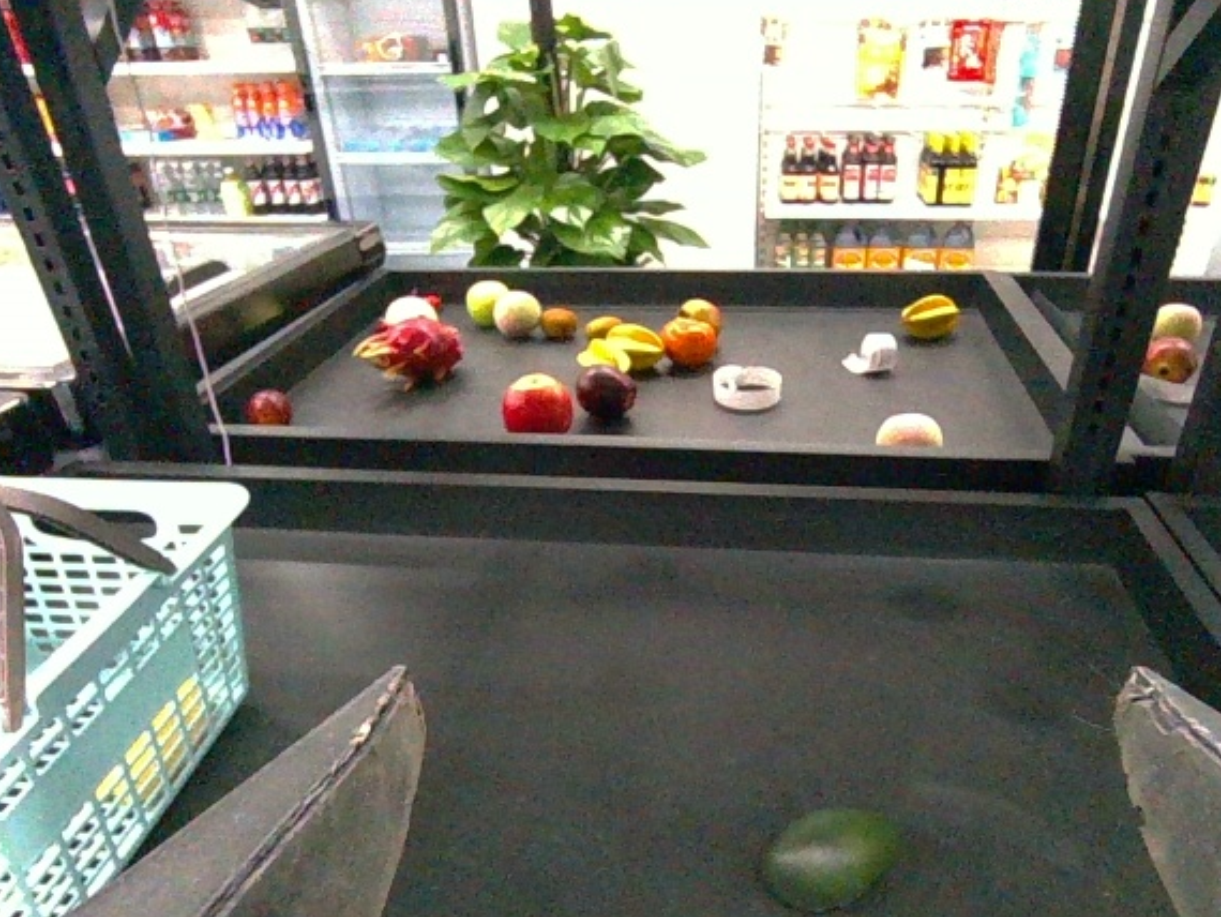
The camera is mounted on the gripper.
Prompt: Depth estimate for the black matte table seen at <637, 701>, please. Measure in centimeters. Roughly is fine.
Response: 72 centimeters

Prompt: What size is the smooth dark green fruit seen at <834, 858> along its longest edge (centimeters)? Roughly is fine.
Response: 9 centimeters

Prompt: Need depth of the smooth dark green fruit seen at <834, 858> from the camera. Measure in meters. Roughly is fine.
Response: 0.53 meters

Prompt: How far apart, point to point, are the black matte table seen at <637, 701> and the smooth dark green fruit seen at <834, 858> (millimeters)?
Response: 231 millimeters

